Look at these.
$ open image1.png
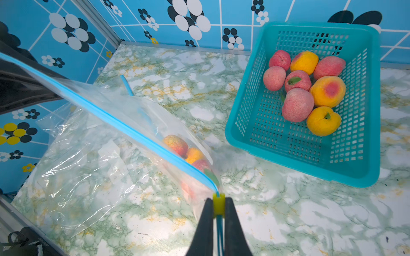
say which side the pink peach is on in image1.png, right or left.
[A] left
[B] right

[B] right

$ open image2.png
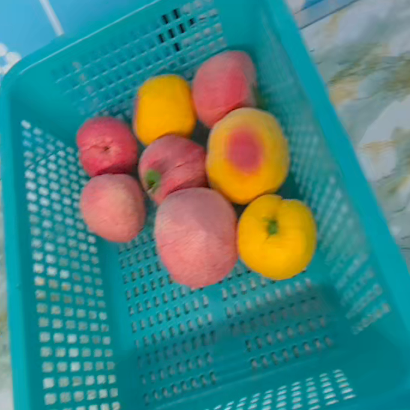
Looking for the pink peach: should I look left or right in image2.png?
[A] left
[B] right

[A] left

